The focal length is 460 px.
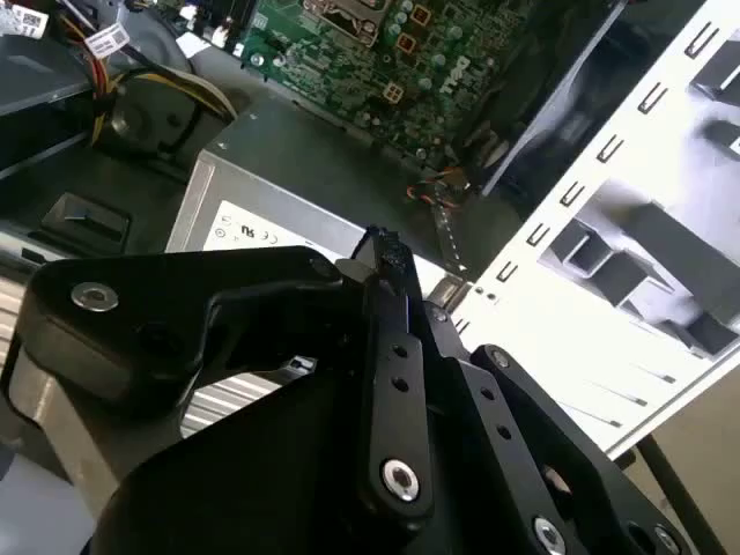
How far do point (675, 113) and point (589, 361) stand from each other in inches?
9.81

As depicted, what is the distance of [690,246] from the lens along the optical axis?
0.322 meters

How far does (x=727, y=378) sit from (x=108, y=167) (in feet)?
6.547

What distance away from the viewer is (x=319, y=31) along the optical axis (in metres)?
0.301

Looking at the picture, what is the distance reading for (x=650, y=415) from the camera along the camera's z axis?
51.5 cm

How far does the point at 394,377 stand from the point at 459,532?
0.027 metres

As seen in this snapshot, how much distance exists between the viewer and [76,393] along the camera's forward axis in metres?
0.066

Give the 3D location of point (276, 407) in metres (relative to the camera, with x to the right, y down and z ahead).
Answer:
(-0.015, 0.021, 0.075)

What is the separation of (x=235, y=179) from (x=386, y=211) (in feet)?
0.280

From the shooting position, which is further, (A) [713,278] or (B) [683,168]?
(B) [683,168]

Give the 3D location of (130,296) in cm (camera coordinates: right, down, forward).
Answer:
(-3.9, 0.3, 7.4)

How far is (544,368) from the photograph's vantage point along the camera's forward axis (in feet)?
1.560

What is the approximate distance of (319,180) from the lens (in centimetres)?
24.0

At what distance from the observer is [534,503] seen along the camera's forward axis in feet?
0.223

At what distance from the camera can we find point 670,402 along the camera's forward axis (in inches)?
19.91

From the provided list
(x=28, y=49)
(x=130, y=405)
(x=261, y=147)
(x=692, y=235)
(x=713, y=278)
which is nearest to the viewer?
(x=130, y=405)

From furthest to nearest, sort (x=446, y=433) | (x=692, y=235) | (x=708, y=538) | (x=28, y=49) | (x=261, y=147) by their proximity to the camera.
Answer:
(x=708, y=538) > (x=692, y=235) > (x=28, y=49) > (x=261, y=147) > (x=446, y=433)

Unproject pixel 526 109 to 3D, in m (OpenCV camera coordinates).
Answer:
(0.071, -0.075, 0.205)

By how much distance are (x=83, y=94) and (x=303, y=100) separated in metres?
0.138

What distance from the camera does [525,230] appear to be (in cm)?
20.1

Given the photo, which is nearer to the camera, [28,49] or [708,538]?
[28,49]

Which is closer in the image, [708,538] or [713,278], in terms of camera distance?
[713,278]

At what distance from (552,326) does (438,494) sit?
41.2cm
